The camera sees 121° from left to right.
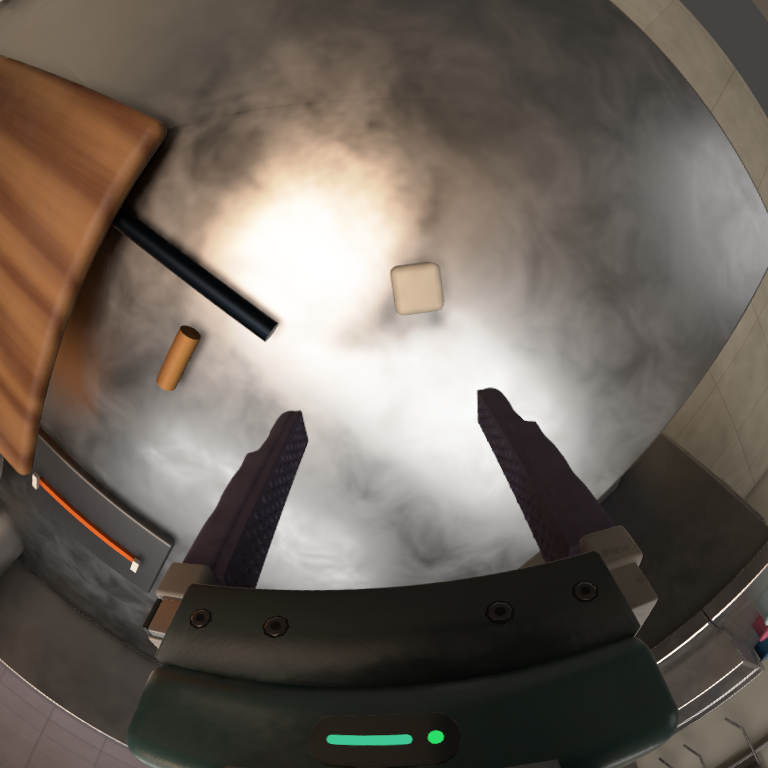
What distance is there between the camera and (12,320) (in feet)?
0.60

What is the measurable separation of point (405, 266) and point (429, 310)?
3.0cm

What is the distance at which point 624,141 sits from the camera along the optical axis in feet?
0.63

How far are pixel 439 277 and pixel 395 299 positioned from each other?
2.9cm

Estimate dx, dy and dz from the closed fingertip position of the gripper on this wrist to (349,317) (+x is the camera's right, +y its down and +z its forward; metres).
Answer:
(-0.026, -0.060, 0.076)

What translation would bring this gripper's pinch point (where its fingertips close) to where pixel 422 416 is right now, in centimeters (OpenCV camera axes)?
(2.6, 0.9, 10.1)

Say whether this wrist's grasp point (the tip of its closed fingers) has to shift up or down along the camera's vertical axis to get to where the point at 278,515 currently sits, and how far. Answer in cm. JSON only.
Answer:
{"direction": "down", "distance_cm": 3.0}

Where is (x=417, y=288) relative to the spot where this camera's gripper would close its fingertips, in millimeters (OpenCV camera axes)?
(17, -71, 40)

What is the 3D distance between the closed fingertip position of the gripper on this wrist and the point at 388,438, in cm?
11.1

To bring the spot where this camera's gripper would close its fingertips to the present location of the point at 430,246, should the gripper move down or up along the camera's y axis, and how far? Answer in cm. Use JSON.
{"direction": "up", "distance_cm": 10.6}

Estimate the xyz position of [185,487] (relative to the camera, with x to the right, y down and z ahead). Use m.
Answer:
(-0.186, 0.097, 0.296)

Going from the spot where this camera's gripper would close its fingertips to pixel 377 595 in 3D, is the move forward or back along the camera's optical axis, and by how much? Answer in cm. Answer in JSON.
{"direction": "back", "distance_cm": 11.2}

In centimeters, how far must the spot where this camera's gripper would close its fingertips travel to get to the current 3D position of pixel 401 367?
9.2

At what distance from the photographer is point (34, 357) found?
194mm

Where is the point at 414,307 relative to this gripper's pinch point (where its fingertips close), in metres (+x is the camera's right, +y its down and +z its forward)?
(0.015, -0.060, 0.044)

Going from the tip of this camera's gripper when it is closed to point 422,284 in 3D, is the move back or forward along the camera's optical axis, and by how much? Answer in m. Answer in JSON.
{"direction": "forward", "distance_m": 0.039}

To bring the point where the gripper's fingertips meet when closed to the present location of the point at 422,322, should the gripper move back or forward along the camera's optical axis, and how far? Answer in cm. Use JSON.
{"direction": "forward", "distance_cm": 7.7}

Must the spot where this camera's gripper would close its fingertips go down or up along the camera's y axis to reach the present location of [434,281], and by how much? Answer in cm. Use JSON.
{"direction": "up", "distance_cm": 7.5}

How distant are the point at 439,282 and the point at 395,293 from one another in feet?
0.09

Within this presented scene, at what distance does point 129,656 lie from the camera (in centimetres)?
42.5
